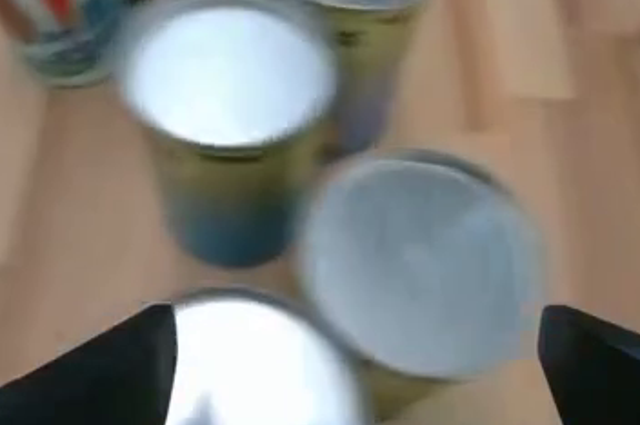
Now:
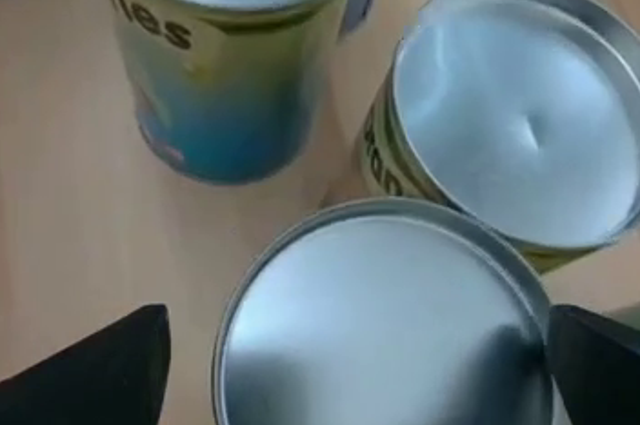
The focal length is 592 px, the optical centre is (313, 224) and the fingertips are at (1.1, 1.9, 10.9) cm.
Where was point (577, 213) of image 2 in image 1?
[448, 344]
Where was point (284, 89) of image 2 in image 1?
[260, 203]
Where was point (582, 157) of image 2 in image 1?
[464, 299]
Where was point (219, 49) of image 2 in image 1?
[204, 170]
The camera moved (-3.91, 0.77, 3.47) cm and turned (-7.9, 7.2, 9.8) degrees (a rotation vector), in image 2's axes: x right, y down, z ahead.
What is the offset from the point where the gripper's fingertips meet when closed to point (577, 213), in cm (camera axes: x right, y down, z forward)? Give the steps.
Same point in image 1: (448, 344)
Lens distortion: small
Without the rotation = (448, 344) rotated by (7.9, -7.2, -9.8) degrees = (381, 242)
Parallax in x = 381 - 577 = -196 px
Pixels from centre = 381 - 313 = 68 px
Depth = (focal length * move right - pixels from centre * move ahead) / parallax = (592 * (-3.91) - 68 * 3.47) / (-196) = (-2314.72 - 235.96) / (-196) = -2550.68 / (-196) = 13.0 cm
Right of the camera = (x - centre x) * depth / focal length = (577 - 313) * 13.0 / 592 = 5.8 cm
Down from the camera = (y - centre y) * depth / focal length = (213 - 224) * 13.0 / 592 = -0.2 cm
From the fingertips = (right, down, depth) - fingertips = (5.8, -0.2, 13.0) - (1.1, 1.9, 10.9) = (4.7, -2.1, 2.1) cm
Would closing now pinch that exact spot? no
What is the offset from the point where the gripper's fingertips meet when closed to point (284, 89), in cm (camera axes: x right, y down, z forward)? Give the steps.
Same point in image 1: (260, 203)
Lens distortion: small
Without the rotation = (260, 203) rotated by (7.9, -7.2, -9.8) degrees = (173, 136)
Parallax in x = 173 - 284 = -111 px
Pixels from centre = 173 - 313 = -140 px
Depth = (focal length * move right - pixels from centre * move ahead) / parallax = (592 * (-3.91) - (-140) * 3.47) / (-111) = (-2314.72 - (-485.8)) / (-111) = -1828.92 / (-111) = 16.5 cm
Right of the camera = (x - centre x) * depth / focal length = (284 - 313) * 16.5 / 592 = -0.8 cm
Down from the camera = (y - centre y) * depth / focal length = (89 - 224) * 16.5 / 592 = -3.8 cm
From the fingertips = (right, down, depth) - fingertips = (-0.8, -3.8, 16.5) - (1.1, 1.9, 10.9) = (-1.9, -5.7, 5.6) cm
Would closing now pinch that exact spot? no
